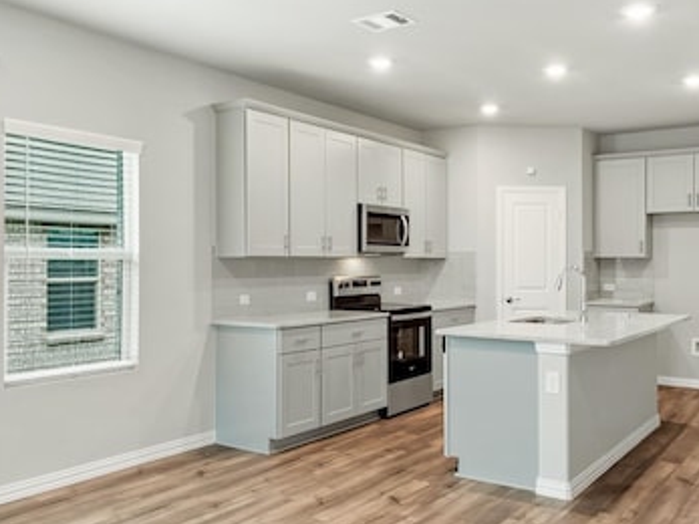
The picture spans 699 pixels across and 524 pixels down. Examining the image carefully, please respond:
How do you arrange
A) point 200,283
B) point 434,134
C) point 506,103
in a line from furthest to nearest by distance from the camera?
point 434,134 → point 506,103 → point 200,283

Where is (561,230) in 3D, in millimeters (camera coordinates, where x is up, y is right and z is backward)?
(321, 2174, -7418)

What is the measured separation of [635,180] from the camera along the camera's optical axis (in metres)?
7.55

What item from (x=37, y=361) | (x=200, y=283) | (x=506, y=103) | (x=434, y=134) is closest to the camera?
(x=37, y=361)

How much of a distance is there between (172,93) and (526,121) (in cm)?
379

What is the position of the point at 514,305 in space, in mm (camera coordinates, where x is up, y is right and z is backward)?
(-442, 1690, -7395)

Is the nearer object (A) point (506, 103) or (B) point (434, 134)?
(A) point (506, 103)

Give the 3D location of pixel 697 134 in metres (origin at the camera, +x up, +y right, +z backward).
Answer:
(1.32, 3.59, -7.41)

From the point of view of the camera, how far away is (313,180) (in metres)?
5.70

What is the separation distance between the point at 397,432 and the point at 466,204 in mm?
2830

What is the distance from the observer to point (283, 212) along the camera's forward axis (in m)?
5.42

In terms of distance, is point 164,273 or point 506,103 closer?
point 164,273

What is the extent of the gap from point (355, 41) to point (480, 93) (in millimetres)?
1793

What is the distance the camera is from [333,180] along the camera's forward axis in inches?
233

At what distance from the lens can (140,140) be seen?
4747mm

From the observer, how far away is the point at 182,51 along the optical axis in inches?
192

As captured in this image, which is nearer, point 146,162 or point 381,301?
point 146,162

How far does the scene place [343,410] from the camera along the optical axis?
18.1 ft

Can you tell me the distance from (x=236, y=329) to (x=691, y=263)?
5.00 meters

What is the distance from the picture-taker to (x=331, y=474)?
4505 millimetres

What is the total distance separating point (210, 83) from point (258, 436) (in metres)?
2.52

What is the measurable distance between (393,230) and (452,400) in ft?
7.90

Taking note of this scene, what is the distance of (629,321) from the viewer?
200 inches
